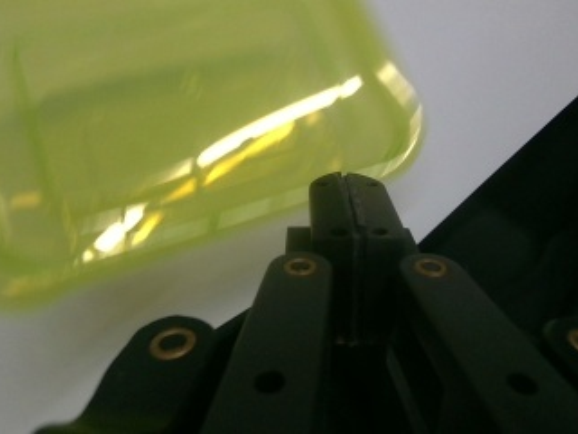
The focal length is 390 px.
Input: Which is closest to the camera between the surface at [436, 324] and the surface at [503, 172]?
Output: surface at [436, 324]
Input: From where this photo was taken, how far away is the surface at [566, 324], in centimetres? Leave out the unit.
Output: 6.0
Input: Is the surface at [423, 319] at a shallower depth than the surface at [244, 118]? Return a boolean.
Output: True
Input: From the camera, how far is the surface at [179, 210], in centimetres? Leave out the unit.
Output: 16.9
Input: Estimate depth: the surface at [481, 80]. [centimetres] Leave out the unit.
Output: 21.9
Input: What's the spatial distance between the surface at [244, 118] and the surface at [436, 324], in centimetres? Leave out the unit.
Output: 14.9
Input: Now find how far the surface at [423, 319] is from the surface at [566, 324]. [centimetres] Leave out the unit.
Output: 2.3
